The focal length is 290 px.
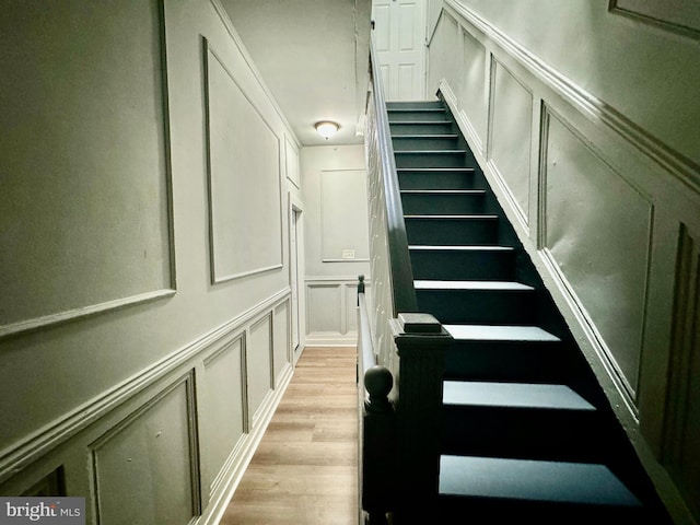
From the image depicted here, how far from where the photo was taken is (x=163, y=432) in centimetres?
117

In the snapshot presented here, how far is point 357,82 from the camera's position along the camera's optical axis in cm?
255

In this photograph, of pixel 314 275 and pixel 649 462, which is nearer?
pixel 649 462

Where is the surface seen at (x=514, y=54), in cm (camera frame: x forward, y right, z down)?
(151, 85, -108)

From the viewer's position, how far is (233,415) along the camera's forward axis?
184 cm

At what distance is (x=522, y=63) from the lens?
146 cm

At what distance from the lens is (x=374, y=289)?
1585 mm

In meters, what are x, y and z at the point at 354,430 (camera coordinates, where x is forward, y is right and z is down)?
(2.38, 0.04, 1.36)

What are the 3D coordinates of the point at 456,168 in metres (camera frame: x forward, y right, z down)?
(2.33, 0.85, -0.74)

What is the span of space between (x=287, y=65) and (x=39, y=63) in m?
1.89

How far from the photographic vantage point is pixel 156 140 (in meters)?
1.13

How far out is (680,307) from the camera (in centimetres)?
75

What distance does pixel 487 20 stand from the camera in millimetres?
1983

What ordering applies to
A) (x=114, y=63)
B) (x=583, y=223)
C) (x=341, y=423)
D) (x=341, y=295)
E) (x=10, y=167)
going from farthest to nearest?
(x=341, y=295)
(x=341, y=423)
(x=583, y=223)
(x=114, y=63)
(x=10, y=167)

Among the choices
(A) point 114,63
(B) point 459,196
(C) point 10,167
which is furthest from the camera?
(B) point 459,196

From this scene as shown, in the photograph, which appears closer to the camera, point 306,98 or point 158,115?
point 158,115

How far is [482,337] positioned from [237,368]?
4.99 ft

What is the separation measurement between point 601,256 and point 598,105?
51 centimetres

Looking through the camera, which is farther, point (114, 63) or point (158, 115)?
point (158, 115)

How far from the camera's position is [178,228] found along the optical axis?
1247 mm

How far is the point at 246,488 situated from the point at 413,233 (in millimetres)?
1926

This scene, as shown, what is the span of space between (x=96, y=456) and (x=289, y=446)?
1598 millimetres

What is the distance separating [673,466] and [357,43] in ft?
8.33
